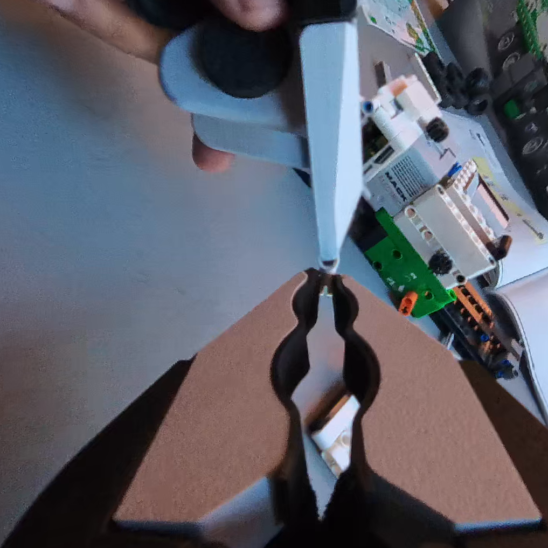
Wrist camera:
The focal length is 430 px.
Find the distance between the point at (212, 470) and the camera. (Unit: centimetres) 7.0
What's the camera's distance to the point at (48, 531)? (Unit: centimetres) 6.4
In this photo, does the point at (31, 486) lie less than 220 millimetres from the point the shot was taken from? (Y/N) Y.
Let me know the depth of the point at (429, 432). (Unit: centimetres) 7.2
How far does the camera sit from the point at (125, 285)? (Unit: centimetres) 17.6
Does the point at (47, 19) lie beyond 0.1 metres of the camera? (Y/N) Y.
